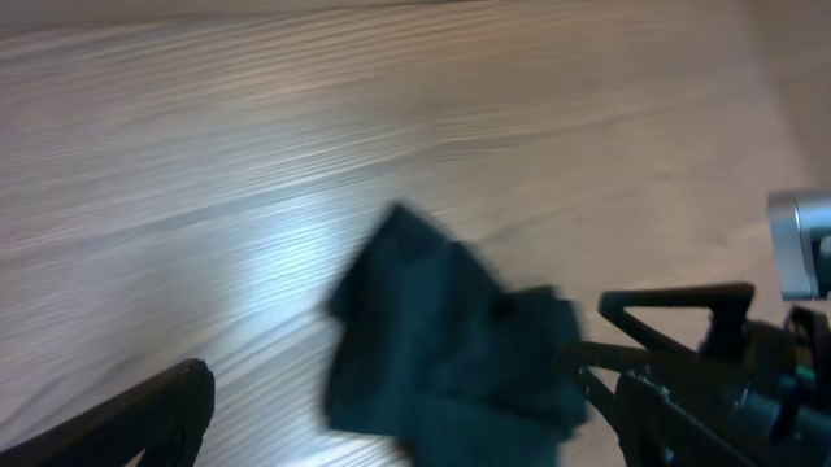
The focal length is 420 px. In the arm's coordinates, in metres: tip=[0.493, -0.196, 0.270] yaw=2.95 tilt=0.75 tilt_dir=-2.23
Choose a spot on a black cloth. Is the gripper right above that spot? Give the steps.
Black cloth: at (446, 382)
Going straight down, the gripper lands at: (282, 336)
Error right in the picture ≈ 0.143 m
Error up in the picture ≈ -0.040 m
Picture right, in the arm's axes = (cos(yaw), sin(yaw)) = (cos(2.95), sin(2.95)) = (-0.982, 0.190)
Picture up, in the arm's axes = (-sin(yaw), cos(yaw)) = (-0.190, -0.982)
Move = error right × picture right + error up × picture up = 0.143 × (-0.982, 0.190) + (-0.040) × (-0.190, -0.982) = (-0.133, 0.066) m
Goal = tip + move = (0.493, -0.196) + (-0.133, 0.066) = (0.360, -0.130) m
Distance to move = √((-0.133)² + 0.066²) = 0.148 m
Lined up (within 0.02 m)? 0.148 ≥ 0.02, so no
